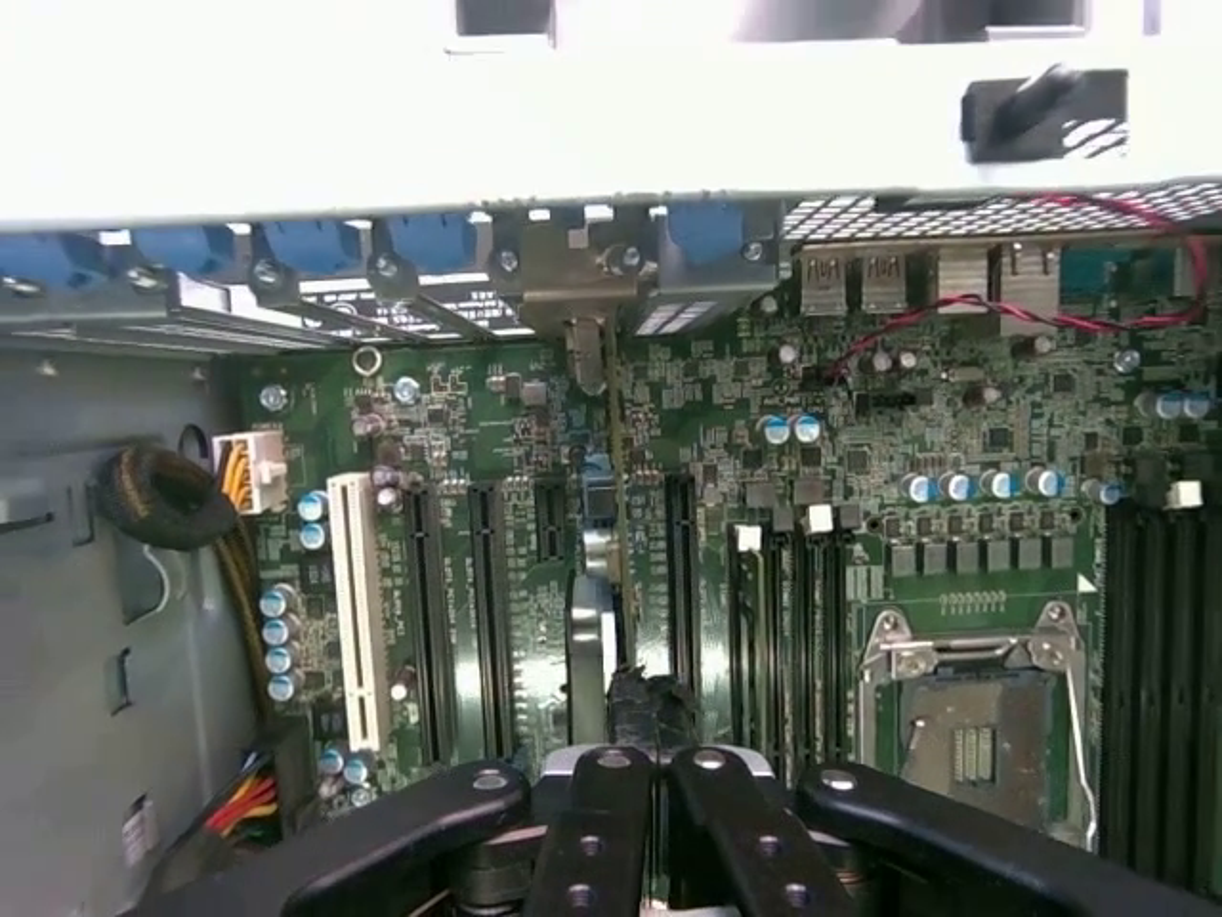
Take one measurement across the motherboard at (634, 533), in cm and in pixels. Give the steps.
Actual size ≈ 27.5 cm
Endpoints: (259, 516), (1106, 556)
Size in pixels = √((1106 − 259)² + (556 − 516)²) = 848 px
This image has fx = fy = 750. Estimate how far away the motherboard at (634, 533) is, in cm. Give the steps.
Distance from the camera = focal length × actual size ÷ size in pixels = 750 × 27.5 ÷ 848 = 24.3 cm
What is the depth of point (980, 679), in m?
0.245
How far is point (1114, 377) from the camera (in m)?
0.239
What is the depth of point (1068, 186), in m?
0.087
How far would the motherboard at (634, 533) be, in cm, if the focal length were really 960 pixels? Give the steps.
Distance from the camera = focal length × actual size ÷ size in pixels = 960 × 27.5 ÷ 848 = 31.1 cm
